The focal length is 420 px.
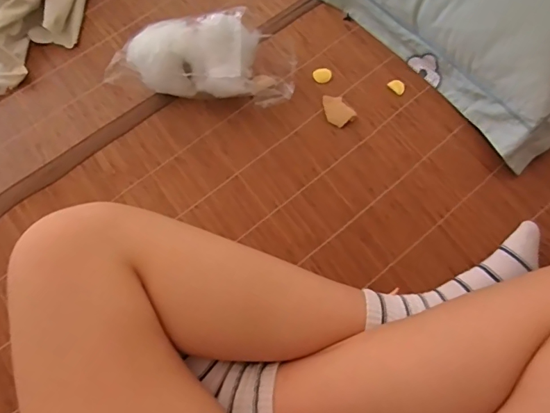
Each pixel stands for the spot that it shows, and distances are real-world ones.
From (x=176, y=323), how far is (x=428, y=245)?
1.030 feet

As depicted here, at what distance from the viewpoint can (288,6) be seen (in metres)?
0.642

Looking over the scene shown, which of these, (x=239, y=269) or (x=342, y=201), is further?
(x=342, y=201)

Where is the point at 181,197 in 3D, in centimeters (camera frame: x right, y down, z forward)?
(-12.1, -1.2, 55.5)

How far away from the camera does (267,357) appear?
437mm

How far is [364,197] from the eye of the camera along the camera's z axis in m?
0.549

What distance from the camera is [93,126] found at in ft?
1.933

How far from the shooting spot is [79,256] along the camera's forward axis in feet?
1.254

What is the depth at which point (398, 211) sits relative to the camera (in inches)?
21.30

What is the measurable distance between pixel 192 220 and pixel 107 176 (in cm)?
12.9

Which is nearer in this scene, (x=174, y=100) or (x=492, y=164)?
(x=492, y=164)

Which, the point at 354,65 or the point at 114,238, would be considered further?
the point at 354,65

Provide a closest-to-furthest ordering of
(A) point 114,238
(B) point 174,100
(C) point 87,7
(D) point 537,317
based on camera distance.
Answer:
(D) point 537,317 < (A) point 114,238 < (B) point 174,100 < (C) point 87,7

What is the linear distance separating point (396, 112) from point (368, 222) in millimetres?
161

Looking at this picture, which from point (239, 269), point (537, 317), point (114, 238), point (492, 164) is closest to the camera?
point (537, 317)

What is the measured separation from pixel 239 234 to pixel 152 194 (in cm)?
12.8

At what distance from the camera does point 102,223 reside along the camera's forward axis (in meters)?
0.399

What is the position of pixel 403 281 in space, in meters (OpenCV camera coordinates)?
(0.158, 0.092, 0.518)

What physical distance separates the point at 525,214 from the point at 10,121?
689mm

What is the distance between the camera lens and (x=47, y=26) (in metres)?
0.631

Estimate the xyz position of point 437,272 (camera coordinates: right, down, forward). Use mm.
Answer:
(198, 80, 510)

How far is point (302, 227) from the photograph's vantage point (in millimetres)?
543

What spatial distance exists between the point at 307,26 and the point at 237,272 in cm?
39.4
